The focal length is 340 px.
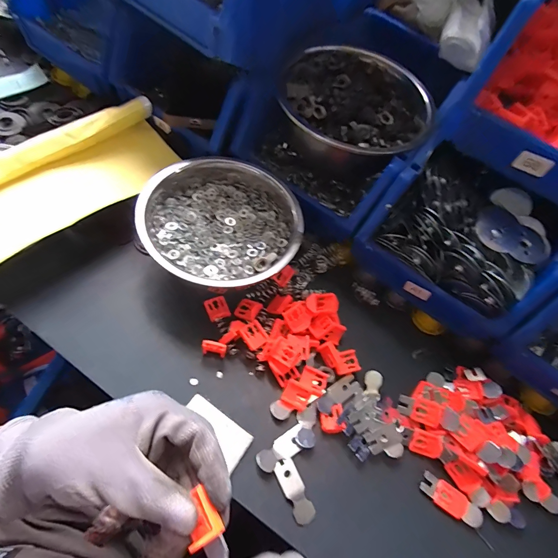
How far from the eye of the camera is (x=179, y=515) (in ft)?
0.636

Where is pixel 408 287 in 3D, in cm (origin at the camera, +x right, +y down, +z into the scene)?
(16.4, 1.1, 42.6)

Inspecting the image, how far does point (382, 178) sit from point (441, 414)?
0.901ft

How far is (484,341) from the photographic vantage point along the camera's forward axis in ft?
1.375

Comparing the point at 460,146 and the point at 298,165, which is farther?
the point at 298,165

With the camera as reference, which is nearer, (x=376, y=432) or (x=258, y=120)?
(x=376, y=432)

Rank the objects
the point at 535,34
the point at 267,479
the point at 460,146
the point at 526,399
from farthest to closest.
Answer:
the point at 535,34 → the point at 526,399 → the point at 460,146 → the point at 267,479

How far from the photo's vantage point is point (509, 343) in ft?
1.280

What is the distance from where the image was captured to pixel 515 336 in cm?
38.3

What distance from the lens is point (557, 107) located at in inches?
17.88

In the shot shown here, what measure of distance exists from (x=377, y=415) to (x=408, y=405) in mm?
45

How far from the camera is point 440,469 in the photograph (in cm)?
36.7

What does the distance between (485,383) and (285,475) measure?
263 millimetres

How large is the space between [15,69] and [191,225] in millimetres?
490

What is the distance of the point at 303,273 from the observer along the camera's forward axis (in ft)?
1.487

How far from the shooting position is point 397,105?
45.5 cm

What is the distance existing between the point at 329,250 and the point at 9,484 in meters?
0.388

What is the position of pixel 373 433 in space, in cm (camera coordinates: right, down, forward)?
(10.3, 16.8, 36.7)

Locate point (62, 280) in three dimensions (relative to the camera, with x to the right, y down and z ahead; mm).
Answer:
(-276, 2, 428)

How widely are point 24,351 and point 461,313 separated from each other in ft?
3.390

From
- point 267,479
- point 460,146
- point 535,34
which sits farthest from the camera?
point 535,34

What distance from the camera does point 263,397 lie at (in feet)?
1.233

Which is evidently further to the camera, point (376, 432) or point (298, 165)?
point (298, 165)
